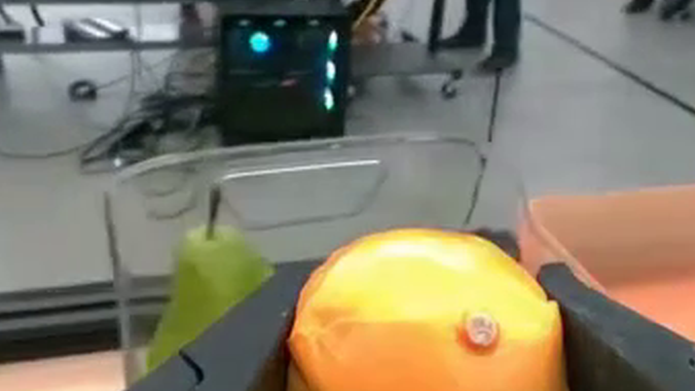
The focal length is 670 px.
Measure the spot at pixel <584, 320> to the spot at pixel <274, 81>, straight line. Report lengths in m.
2.34 m
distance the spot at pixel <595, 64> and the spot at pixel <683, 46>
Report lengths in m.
0.81 m
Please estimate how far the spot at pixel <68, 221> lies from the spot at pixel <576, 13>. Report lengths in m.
3.61 m
